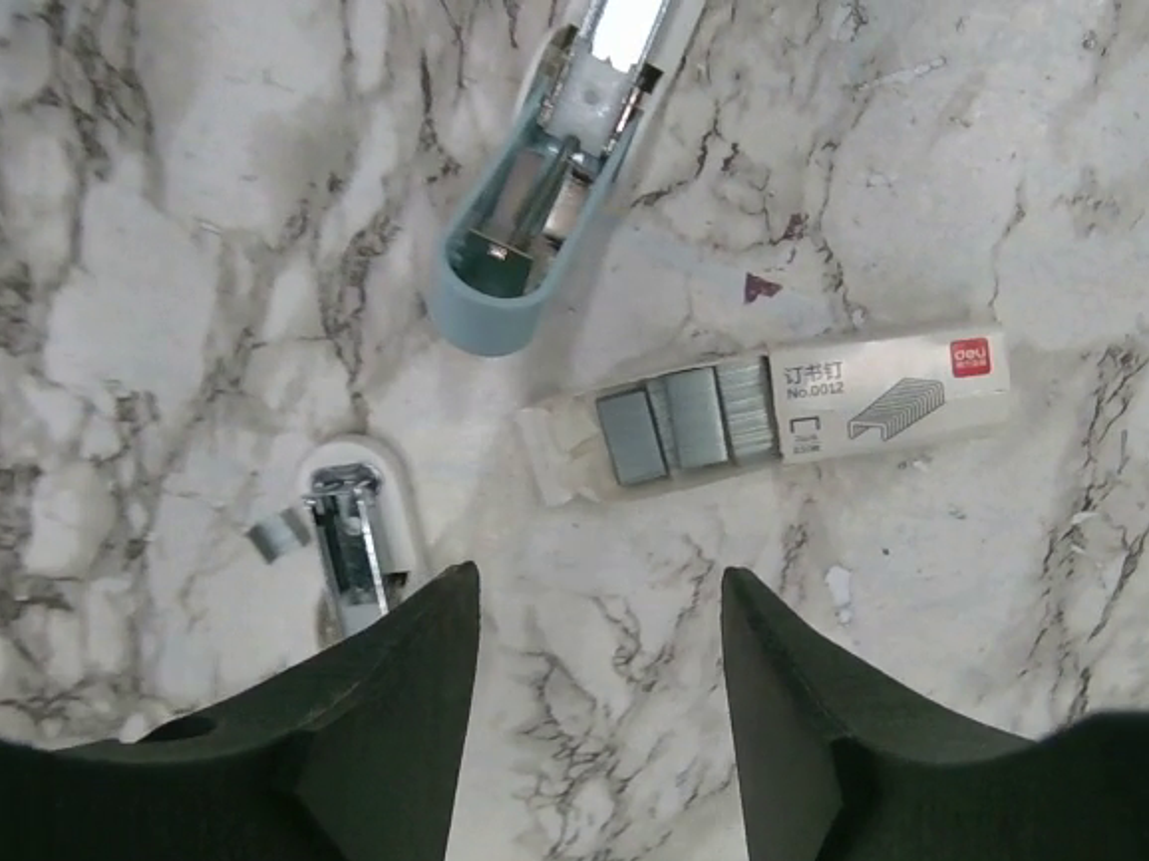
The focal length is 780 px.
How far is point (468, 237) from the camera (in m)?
0.138
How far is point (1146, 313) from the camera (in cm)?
19.8
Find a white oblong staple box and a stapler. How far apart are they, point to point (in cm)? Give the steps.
White oblong staple box: pixel (700, 422), depth ≈ 20.1 cm
Stapler: pixel (599, 74), depth ≈ 17.3 cm
Difference across the image ≈ 8.0 cm
Depth difference = 20.1 − 17.3 = 2.8 cm
Straight-line distance = √(difference across the image² + depth difference²) = √(8.0² + 2.8²) = 8.5 cm
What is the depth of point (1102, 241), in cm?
19.3
